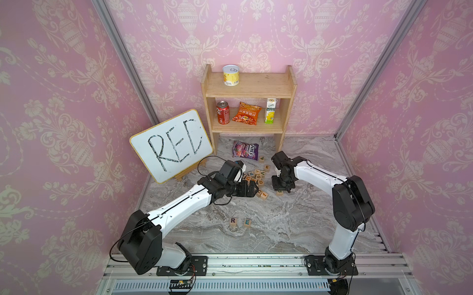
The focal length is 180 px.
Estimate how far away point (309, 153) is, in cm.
113.5
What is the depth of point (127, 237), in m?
0.43
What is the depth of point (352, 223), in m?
0.49
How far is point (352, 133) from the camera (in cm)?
113.0
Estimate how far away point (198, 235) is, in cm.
83.9
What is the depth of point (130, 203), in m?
0.93
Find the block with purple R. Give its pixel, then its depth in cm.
(233, 221), 84.4 cm
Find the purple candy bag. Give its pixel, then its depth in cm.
(240, 149), 110.5 cm
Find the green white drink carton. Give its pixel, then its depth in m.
(271, 106), 0.910 m
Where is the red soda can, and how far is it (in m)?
(223, 108), 0.910 m
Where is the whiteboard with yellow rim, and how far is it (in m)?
(169, 147), 0.915 m
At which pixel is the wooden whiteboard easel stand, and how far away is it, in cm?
(179, 178), 97.6 cm
